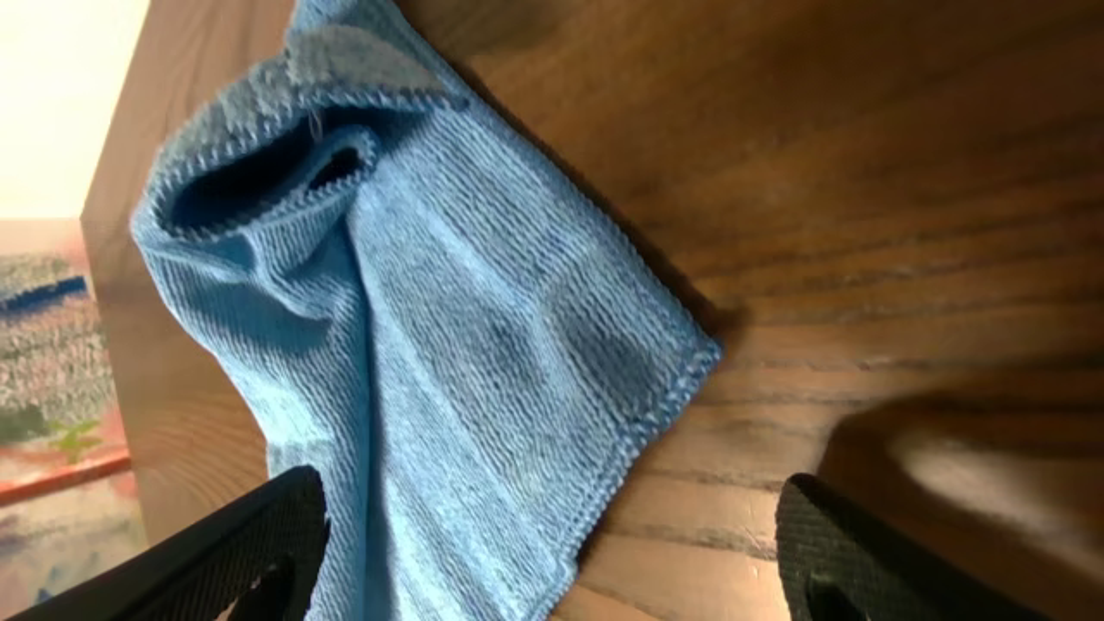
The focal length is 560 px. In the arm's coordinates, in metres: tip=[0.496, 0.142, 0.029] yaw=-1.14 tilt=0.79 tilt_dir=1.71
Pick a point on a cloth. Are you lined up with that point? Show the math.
Cloth: at (439, 321)
Where the gripper would land if lowered vertically: (662, 446)
Gap right in the image ≈ -0.076 m
Gap up in the image ≈ 0.015 m
Image right, in the arm's axes = (cos(yaw), sin(yaw)) = (cos(-1.14), sin(-1.14)) = (0.418, -0.909)
Image up, in the arm's axes = (-sin(yaw), cos(yaw)) = (0.909, 0.418)
Move = gap right · image right + gap up · image up = -0.076 · (0.418, -0.909) + 0.015 · (0.909, 0.418) = (-0.018, 0.075) m
Target = tip + move = (0.496, 0.142) + (-0.018, 0.075) = (0.478, 0.217) m
Length of the move = √((-0.018)² + 0.075²) = 0.077 m
Lined up (within 0.02 m)? 0.077 ≥ 0.02, so no
